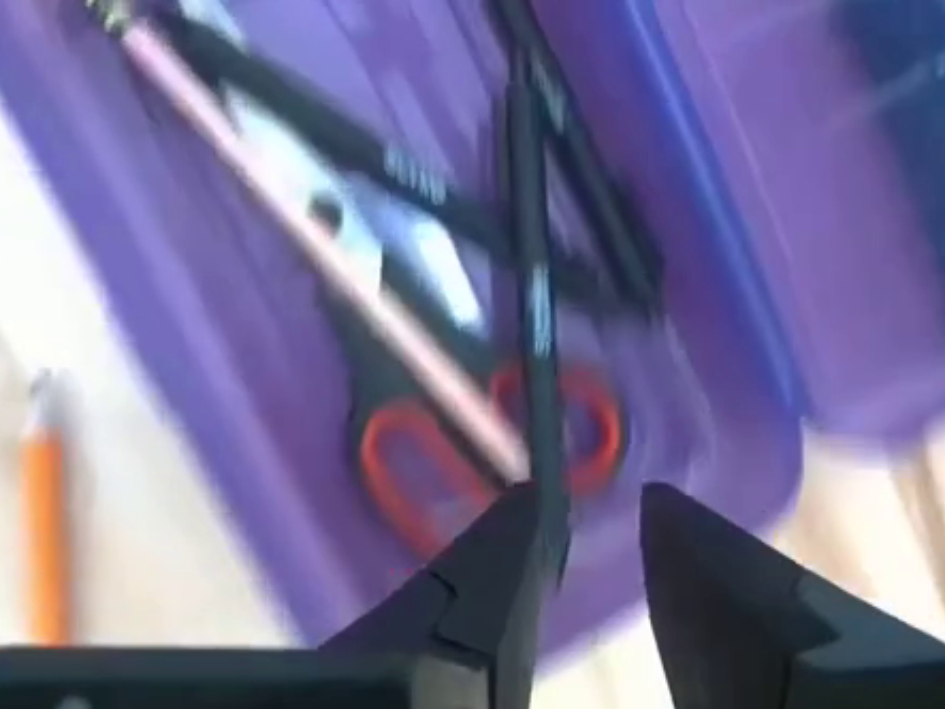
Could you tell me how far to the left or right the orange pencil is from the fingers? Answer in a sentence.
Centering the tool tip on the orange pencil calls for a sideways translation of 13.2 centimetres to the left.
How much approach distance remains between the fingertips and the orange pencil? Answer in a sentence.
Only counting the approach direction, the orange pencil is forward of the fingertip plane by 6.0 centimetres.
